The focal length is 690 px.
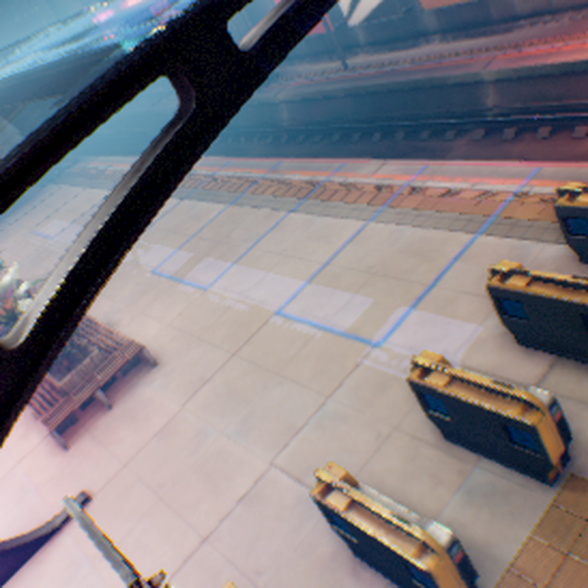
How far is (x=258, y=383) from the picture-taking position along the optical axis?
13367 mm

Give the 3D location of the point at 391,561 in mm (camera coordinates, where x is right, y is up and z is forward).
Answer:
(1076, -3013, 8431)

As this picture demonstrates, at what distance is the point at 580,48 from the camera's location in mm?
18144

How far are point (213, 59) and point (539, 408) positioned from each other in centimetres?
572

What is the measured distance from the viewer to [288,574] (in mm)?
9849

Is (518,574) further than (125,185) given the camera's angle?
Yes

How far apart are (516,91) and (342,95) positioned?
7.17 meters

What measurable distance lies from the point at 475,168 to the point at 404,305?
4619 mm

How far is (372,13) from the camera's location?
78.6ft

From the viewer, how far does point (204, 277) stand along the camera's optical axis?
58.3 ft

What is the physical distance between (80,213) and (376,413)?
19.6 m

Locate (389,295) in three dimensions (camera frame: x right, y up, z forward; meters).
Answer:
(1.80, 0.05, 13.63)

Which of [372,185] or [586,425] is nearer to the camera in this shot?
[586,425]

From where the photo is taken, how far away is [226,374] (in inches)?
553

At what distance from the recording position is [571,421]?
969 centimetres

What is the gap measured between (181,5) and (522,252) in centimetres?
2089

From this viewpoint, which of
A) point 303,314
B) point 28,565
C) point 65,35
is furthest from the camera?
point 303,314

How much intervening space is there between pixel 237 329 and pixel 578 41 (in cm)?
1209

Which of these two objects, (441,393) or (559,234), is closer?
(441,393)

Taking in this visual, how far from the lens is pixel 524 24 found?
20975 mm

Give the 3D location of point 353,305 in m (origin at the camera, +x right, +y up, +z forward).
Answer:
(1.12, -0.16, 13.90)

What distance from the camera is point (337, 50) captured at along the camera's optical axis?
25.4m

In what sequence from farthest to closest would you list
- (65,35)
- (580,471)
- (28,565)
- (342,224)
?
(342,224) > (28,565) > (65,35) > (580,471)
